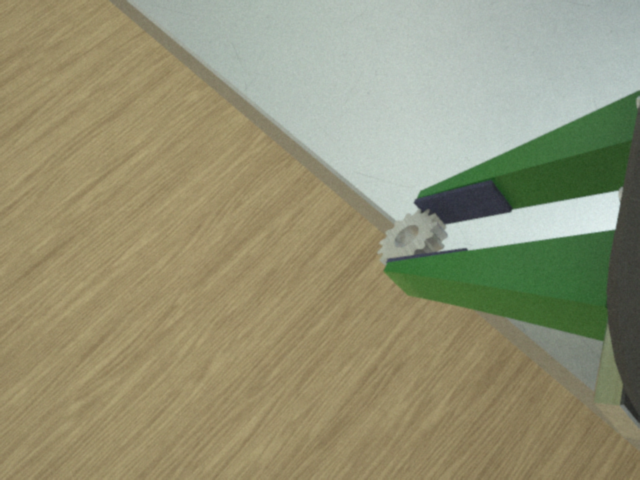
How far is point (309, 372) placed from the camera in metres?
0.990

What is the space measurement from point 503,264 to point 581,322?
27mm

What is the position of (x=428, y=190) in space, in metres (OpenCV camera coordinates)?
(0.045, -0.020, 0.203)

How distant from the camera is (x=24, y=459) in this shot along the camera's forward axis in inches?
36.98

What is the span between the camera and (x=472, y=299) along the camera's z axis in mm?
160

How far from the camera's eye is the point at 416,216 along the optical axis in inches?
8.07

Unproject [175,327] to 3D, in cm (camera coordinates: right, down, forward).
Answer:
(-30.1, 18.2, 102.4)

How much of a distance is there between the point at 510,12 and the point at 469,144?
0.390 feet

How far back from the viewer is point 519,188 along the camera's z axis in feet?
0.579

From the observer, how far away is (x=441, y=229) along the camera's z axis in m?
0.193

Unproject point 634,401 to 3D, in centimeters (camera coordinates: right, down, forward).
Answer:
(6.3, 3.2, 9.8)

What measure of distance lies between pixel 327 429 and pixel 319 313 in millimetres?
227

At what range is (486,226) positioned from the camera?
0.303 meters

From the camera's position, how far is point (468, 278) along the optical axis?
152mm

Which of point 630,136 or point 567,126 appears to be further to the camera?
point 567,126

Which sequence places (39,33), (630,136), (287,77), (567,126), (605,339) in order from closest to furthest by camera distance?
(605,339) → (630,136) → (567,126) → (287,77) → (39,33)

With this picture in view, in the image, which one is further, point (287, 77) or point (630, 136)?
point (287, 77)

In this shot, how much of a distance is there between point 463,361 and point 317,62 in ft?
2.625

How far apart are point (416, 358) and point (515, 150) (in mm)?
871

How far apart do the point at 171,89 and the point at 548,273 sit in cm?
124.5

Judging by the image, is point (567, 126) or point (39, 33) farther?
point (39, 33)

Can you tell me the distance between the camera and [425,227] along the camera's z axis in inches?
7.69

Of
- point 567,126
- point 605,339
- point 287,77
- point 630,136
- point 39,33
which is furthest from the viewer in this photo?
point 39,33
